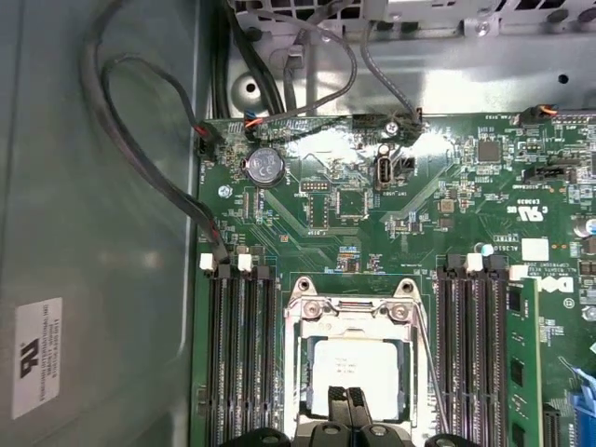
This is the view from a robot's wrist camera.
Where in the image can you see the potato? not visible
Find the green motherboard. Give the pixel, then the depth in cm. (372,232), 20.3 cm
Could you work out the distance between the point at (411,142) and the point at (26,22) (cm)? approx. 17.1 cm
